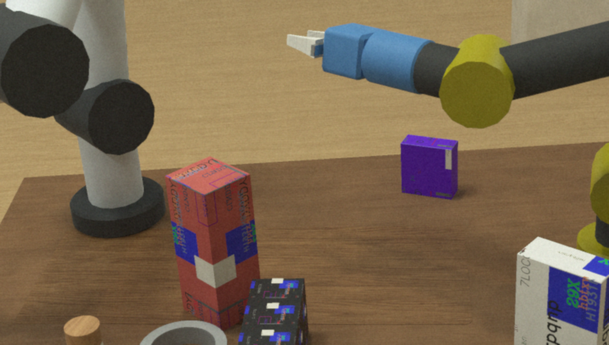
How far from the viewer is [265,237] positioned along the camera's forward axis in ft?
4.712

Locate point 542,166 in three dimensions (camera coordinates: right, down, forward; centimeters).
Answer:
(36.4, -0.9, 157.5)

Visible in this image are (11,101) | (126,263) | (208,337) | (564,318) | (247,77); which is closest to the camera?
(564,318)

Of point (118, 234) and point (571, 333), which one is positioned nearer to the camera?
point (571, 333)

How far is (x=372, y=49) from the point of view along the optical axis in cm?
120.4

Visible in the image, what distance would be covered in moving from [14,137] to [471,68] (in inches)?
104.56

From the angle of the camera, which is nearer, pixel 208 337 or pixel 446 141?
pixel 208 337

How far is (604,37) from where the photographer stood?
1124 millimetres

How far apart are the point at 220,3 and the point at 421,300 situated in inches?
140.75

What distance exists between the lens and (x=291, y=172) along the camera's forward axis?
1611 mm

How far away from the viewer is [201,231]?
3.900 feet

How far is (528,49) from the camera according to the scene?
1132 millimetres

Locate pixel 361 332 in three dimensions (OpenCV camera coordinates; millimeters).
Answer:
(68, 190, 1224)

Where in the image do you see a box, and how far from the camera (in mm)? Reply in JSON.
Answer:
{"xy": [213, 239], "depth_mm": 1187}

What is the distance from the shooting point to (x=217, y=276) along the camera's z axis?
1.209 meters

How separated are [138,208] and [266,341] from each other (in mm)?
434

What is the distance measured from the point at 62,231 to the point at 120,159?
0.148 meters

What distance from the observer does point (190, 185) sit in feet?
3.865
